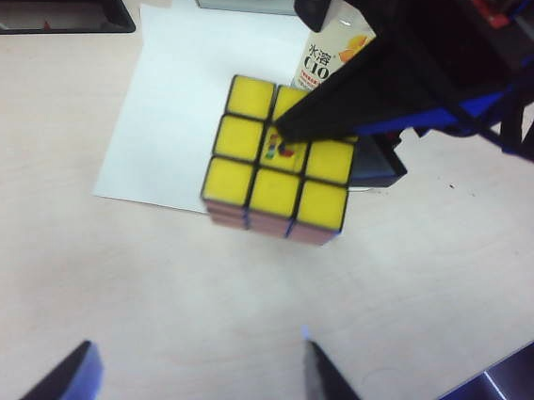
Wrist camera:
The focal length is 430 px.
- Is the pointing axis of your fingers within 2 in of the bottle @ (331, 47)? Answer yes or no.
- no
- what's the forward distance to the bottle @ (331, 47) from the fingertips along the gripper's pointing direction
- The bottle @ (331, 47) is 35.4 cm ahead.
